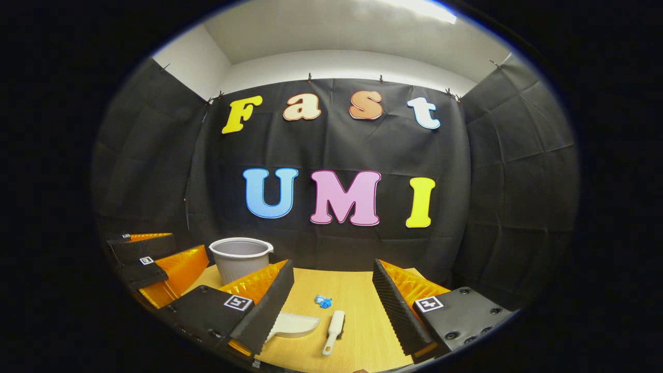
<question>I'm wondering how far point (416, 86) is from point (380, 237). (in cm) Round it. Reply in plain English.</question>
<answer>Point (380, 237) and point (416, 86) are 131cm apart.</answer>
<question>depth from camera for point (359, 211)
(in cm) Round it. Reply in plain English.</question>
<answer>Point (359, 211) appears at a camera distance of 81cm.</answer>
<question>In terms of distance from the camera, does point (373, 69) exceed point (380, 237)? Yes or no?</question>
<answer>Yes.</answer>
<question>Point (267, 136) from point (423, 173), distance? (in cm) Round it. Reply in plain English.</question>
<answer>Point (267, 136) and point (423, 173) are 95cm apart.</answer>
<question>Does point (423, 173) sit beyond the 40cm mark from the camera? Yes or no?</question>
<answer>Yes.</answer>
<question>How far is point (416, 86) from me, looking through this camera? (in cm) Round it. Reply in plain English.</question>
<answer>Point (416, 86) sits 94cm from the camera.</answer>
